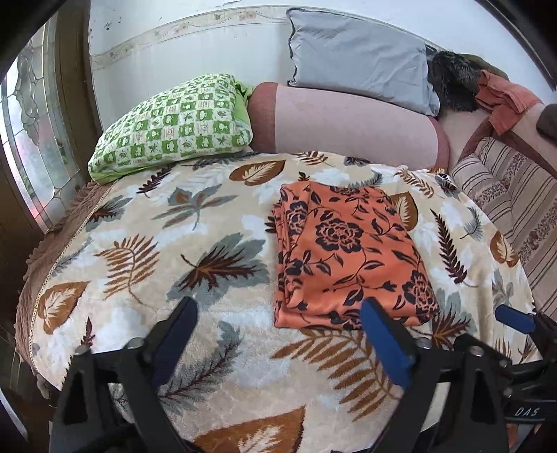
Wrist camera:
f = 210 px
Of the two, the green checked pillow near x=174, y=129 and the leaf-patterned blanket near x=157, y=244, the farther is the green checked pillow.
Of the two, the pink bolster near x=348, y=122 and the spot at x=150, y=161, the farther is the pink bolster near x=348, y=122.
Of the two, the spot at x=319, y=299 and the spot at x=249, y=99, the farther is the spot at x=249, y=99.
Of the two, the spot at x=197, y=105 and the spot at x=213, y=263, the farther is the spot at x=197, y=105.
The actual distance between the leaf-patterned blanket near x=157, y=244 and the pink bolster near x=348, y=122 is close to 0.635 m.
Seen from the camera, the spot at x=262, y=155 lies at a depth of 0.597 m.
